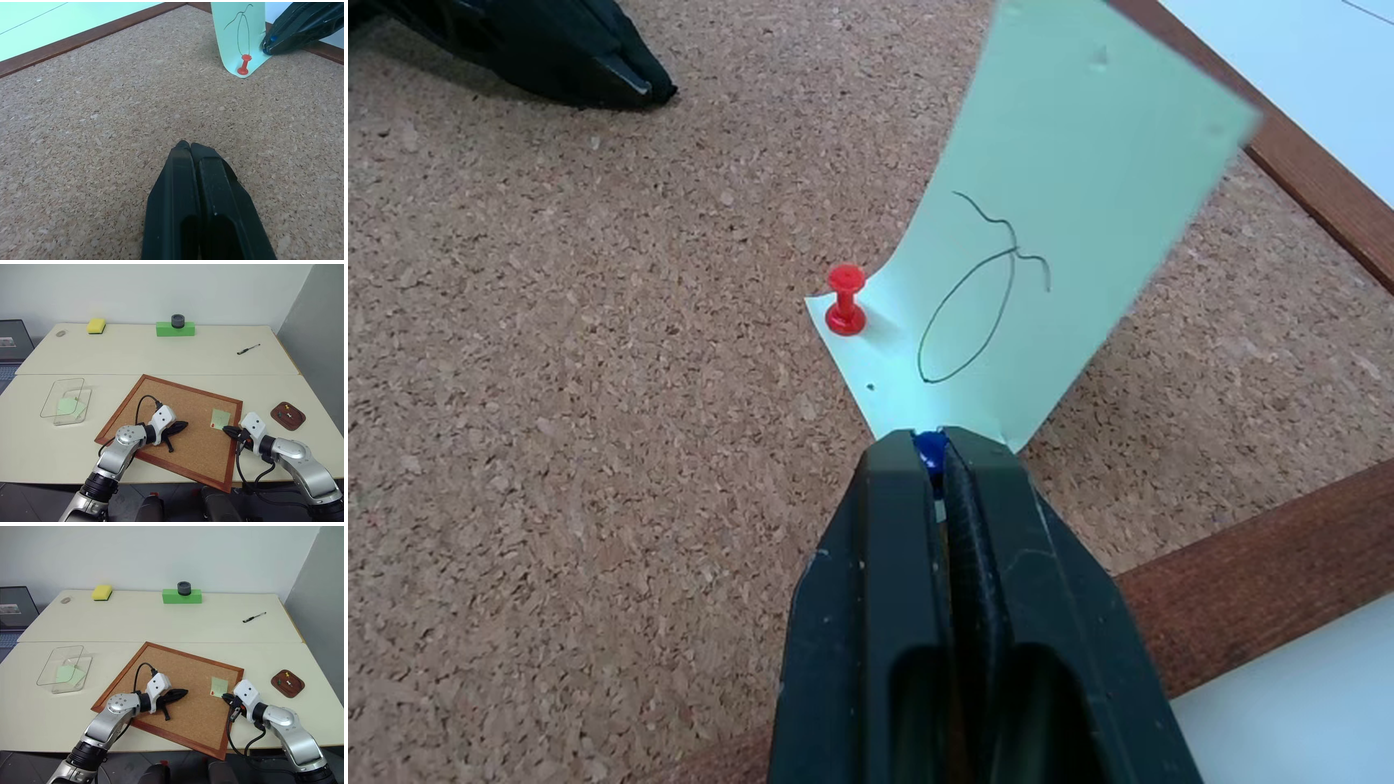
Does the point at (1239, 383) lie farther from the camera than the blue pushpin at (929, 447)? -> Yes
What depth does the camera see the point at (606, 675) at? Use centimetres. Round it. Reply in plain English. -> That's 9 cm.
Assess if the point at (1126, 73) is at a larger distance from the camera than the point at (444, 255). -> No
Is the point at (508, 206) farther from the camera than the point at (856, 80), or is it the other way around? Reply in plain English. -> My answer is the point at (856, 80).
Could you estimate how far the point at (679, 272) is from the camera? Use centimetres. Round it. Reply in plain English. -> It's roughly 13 cm from the lens.
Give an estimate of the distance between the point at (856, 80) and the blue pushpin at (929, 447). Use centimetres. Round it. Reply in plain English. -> Close to 11 cm.
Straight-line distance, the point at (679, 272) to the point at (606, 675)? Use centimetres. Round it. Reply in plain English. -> It comes to 7 cm.
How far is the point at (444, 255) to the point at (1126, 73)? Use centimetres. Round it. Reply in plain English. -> Best guess: 13 cm.
